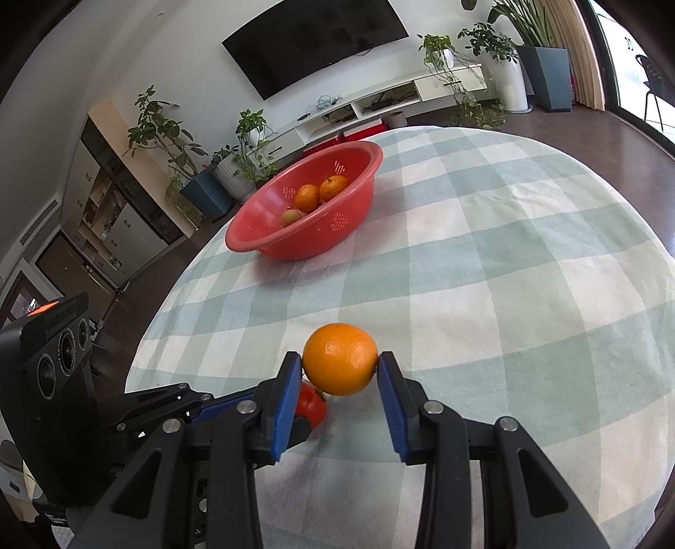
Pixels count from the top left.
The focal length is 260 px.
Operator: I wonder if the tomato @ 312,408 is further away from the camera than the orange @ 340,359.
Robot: yes
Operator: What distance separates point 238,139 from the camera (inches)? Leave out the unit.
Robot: 80.3
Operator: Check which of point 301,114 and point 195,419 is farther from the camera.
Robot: point 301,114
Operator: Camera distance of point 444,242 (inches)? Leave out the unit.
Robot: 7.4
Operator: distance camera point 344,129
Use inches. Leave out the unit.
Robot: 72.1
